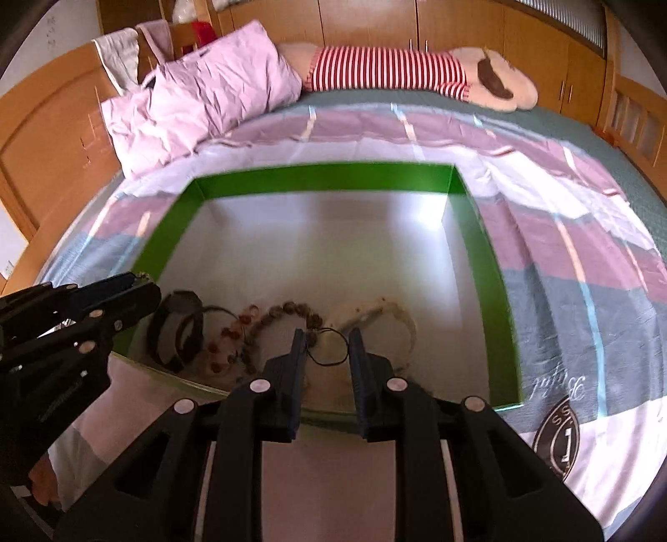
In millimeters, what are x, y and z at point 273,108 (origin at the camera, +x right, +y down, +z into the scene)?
(-149, -436, 571)

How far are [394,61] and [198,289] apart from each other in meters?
0.86

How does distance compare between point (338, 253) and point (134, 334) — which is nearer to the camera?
point (134, 334)

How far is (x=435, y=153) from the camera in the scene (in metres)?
0.36

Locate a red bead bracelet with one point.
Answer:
[229, 333]

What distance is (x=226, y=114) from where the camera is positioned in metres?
0.49

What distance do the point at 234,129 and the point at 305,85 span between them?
13.61 inches

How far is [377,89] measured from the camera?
2.210 ft

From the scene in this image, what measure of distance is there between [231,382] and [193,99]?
1.926 feet

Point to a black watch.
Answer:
[177, 331]

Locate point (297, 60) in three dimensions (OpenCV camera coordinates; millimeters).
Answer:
(-103, -686, 619)

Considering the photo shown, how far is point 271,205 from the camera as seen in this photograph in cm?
26.7

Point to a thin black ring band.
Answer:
[329,348]

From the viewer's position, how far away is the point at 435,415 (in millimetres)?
62

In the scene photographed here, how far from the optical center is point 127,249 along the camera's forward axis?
0.998ft

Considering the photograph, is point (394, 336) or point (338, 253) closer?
point (394, 336)

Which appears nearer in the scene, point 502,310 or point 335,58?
point 502,310

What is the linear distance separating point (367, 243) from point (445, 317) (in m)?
0.10

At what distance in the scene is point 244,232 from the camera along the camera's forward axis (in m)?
0.28

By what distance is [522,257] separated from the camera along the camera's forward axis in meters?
0.21
